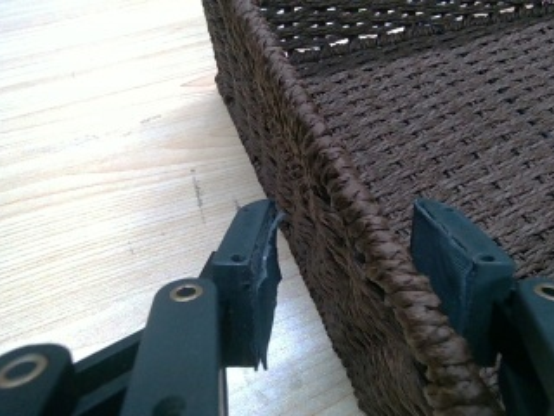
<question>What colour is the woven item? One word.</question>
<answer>Brown</answer>
<question>Is the spot at pixel [478, 177] less than 420mm out from the lens?</question>
<answer>yes</answer>
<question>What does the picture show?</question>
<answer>A robot gripper's two dark fingers are positioned on either side of the edge of a brown woven basket on a pale wooden surface.</answer>
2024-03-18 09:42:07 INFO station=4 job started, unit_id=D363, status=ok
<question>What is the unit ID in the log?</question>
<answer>The unit ID is D363.</answer>
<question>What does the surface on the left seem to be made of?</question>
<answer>It seems to be made of light wood.</answer>
<question>Depth order question: does the spot at pixel [120, 274] come after the table seen at [68, 174] going away from the camera?</question>
<answer>no</answer>
